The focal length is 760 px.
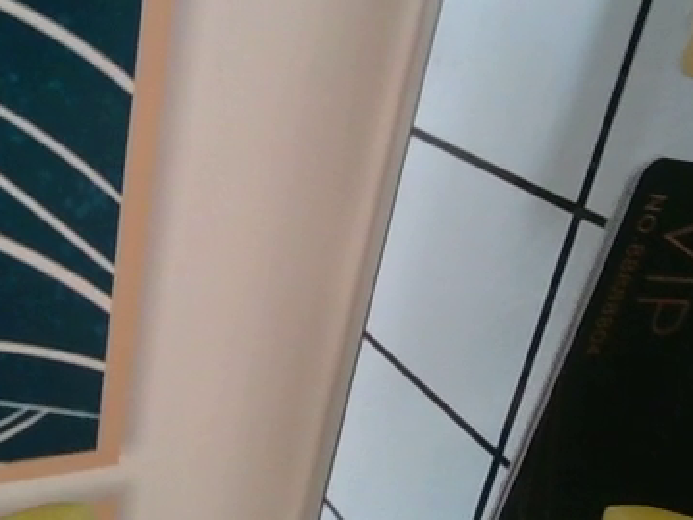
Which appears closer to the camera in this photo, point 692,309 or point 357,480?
point 692,309

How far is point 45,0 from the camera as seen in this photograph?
0.883 ft

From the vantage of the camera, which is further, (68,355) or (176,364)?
(176,364)

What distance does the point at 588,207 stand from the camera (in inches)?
9.91

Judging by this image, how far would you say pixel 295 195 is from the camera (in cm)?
35.2

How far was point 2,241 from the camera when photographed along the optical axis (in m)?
0.30

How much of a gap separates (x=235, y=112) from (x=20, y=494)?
0.664 feet

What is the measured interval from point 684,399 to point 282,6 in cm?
24.4

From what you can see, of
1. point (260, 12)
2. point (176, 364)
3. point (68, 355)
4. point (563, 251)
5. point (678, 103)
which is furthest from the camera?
point (176, 364)

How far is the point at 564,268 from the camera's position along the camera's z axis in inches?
10.24

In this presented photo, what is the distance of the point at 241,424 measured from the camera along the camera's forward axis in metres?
0.40

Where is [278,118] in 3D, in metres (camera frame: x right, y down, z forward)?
(-0.030, -0.061, 0.331)

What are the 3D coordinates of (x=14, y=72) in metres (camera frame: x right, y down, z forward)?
(-0.120, -0.068, 0.274)

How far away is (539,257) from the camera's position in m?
0.27

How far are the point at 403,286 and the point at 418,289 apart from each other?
0.037 ft

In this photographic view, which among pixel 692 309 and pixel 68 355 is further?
pixel 68 355

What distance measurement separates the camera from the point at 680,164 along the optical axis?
9.8cm

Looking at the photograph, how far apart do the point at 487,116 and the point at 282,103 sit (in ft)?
0.30

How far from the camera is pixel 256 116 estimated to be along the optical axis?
32.7 cm

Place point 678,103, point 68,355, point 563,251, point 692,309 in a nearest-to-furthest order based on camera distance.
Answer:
point 692,309 < point 678,103 < point 563,251 < point 68,355

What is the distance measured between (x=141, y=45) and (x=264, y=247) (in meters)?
0.11

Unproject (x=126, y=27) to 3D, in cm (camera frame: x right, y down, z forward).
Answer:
(-8.3, -8.7, 28.6)

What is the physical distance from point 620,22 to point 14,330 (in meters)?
0.26
